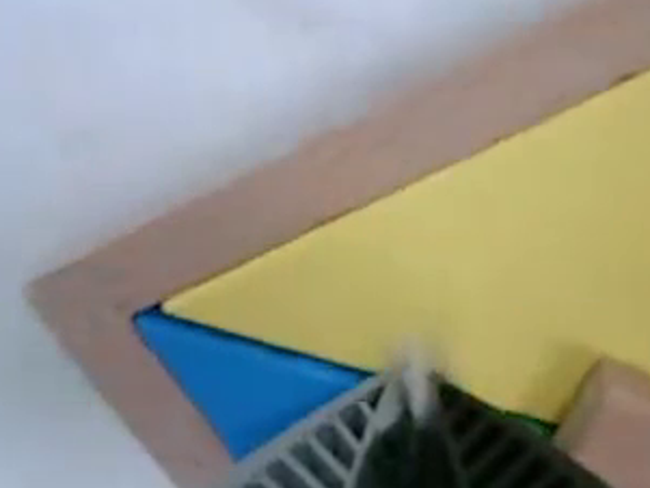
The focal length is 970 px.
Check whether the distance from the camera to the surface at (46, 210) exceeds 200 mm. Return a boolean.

False

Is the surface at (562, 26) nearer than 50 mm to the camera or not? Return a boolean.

False

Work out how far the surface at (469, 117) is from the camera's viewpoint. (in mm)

108 mm

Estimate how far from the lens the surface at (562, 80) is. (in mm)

105 mm

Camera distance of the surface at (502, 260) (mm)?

114 mm

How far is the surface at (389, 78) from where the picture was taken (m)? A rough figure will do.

0.12 m

